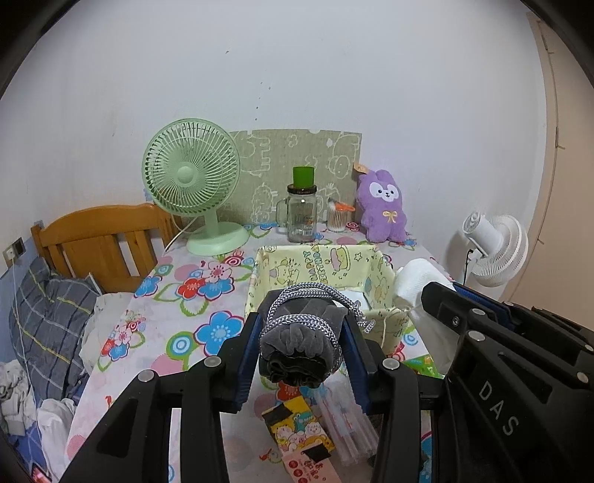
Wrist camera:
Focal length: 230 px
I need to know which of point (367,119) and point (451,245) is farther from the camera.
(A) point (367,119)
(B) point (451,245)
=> (B) point (451,245)
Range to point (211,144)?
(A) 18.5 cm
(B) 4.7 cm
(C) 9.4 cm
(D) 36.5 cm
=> (D) 36.5 cm
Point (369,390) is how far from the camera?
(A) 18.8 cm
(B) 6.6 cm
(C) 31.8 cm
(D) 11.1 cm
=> (B) 6.6 cm
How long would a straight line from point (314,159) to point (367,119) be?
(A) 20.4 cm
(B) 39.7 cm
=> (A) 20.4 cm
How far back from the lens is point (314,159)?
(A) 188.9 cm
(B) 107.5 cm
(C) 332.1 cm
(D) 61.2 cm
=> (D) 61.2 cm
